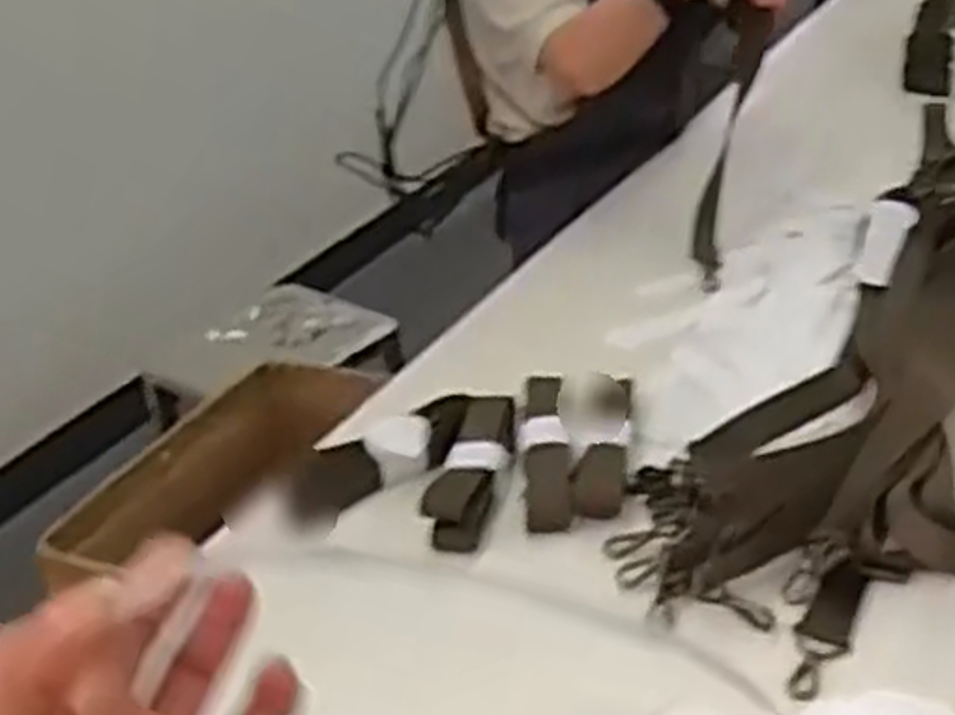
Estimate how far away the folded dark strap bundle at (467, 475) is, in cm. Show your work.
Edge pixels: (497, 396), (440, 551)
Real span ~ 13.8 cm
Span in the image = sqrt((497 - 440)**2 + (551 - 396)**2) = 165 px
Focal length ~ 1280 px
Distance = focal length * real span / span in the image = 1280 * 13.8 / 165 = 107.1 cm
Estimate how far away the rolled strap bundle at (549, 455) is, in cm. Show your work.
Edge pixels: (539, 376), (553, 533)
Real span ~ 13.5 cm
Span in the image = sqrt((553 - 539)**2 + (533 - 376)**2) = 158 px
Distance = focal length * real span / span in the image = 1280 * 13.5 / 158 = 109.4 cm
